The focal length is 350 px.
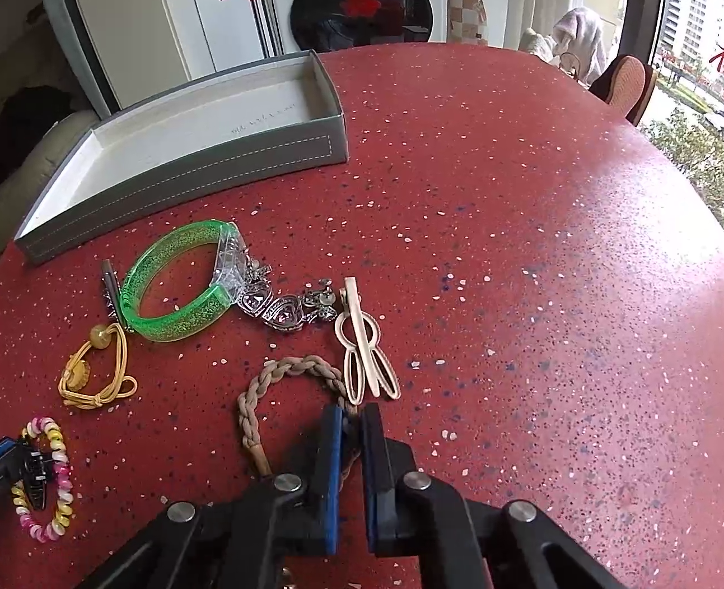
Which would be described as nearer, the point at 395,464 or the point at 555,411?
the point at 395,464

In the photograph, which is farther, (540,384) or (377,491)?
(540,384)

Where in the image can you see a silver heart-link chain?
[278,311]

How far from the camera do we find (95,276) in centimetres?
18.4

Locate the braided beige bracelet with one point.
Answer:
(261, 387)

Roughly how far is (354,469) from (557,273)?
5.46 inches

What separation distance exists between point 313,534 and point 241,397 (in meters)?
0.08

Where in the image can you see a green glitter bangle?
(171,294)

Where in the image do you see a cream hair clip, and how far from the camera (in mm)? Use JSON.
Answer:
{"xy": [365, 350], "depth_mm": 139}

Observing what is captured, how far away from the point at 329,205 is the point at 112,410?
0.16 meters

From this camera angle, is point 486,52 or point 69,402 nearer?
point 69,402

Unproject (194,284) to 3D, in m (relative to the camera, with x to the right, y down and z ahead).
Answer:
(-0.090, -0.007, 0.170)

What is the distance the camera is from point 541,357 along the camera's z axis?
5.32 inches

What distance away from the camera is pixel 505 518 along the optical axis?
6.1cm

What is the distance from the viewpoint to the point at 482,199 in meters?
0.19

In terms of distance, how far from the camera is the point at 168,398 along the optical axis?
133 millimetres

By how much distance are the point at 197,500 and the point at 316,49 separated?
1.32m

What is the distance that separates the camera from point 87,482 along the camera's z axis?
4.23 inches

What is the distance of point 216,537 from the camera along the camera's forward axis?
5.8 centimetres

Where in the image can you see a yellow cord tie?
(93, 372)

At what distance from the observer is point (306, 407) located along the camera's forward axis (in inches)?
5.10

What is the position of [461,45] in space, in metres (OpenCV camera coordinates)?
(0.158, -0.395, 0.420)

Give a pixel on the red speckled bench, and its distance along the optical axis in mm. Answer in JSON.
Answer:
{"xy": [552, 260], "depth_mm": 165}
